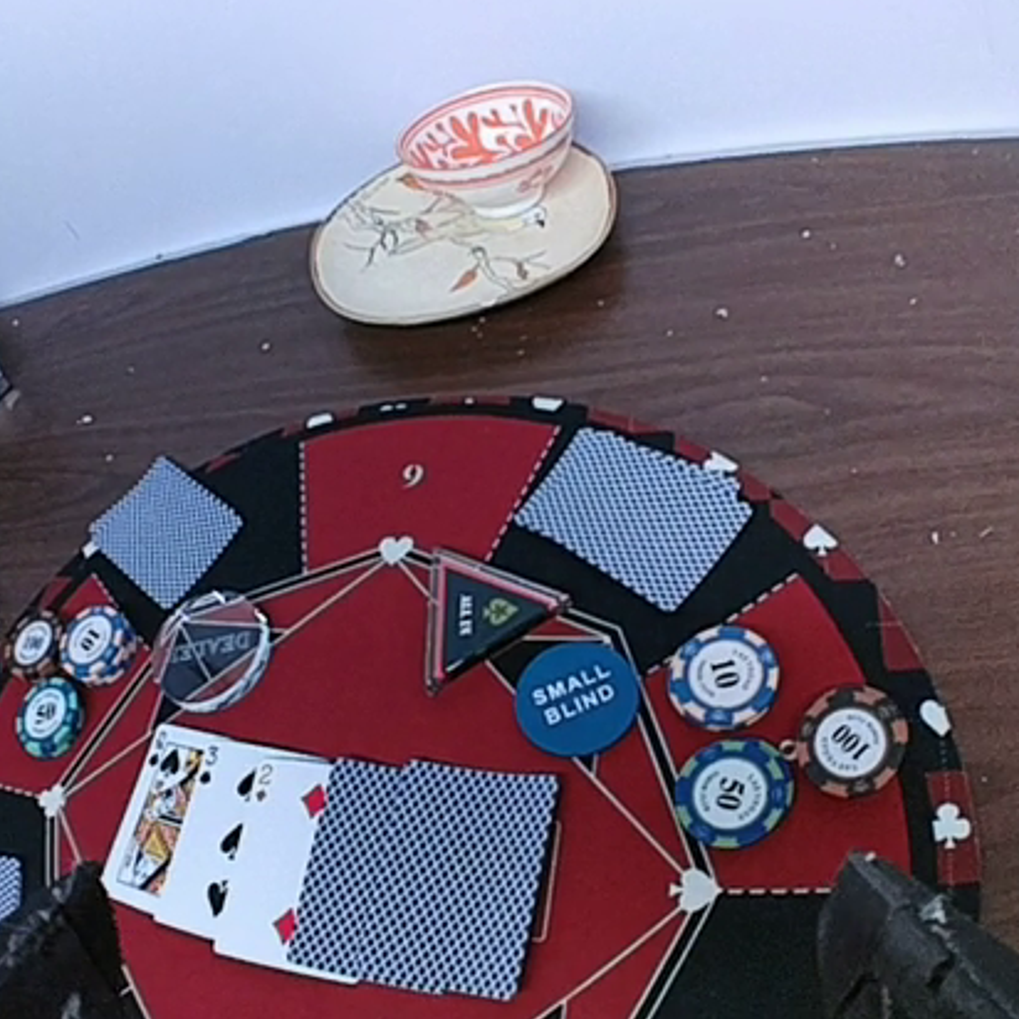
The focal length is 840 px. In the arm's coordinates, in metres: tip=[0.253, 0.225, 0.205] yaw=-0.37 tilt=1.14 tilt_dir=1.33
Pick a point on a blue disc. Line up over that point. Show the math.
Blue disc: at (577, 696)
Spot straight below the gripper: (648, 1010)
Gap right in the picture ≈ -0.016 m
Gap up in the picture ≈ 0.121 m
Picture right, in the arm's axes = (cos(yaw), sin(yaw)) = (cos(-0.37), sin(-0.37)) = (0.932, -0.362)
Picture up, in the arm's axes = (-sin(yaw), cos(yaw)) = (0.362, 0.932)
Move = gap right · picture right + gap up · picture up = -0.016 · (0.932, -0.362) + 0.121 · (0.362, 0.932) = (0.029, 0.119) m
New position = tip + move = (0.253, 0.225) + (0.029, 0.119) = (0.282, 0.344) m
Length of the move = √(0.029² + 0.119²) = 0.122 m
Lined up already (within 0.02 m)? 0.122 ≥ 0.02, so no
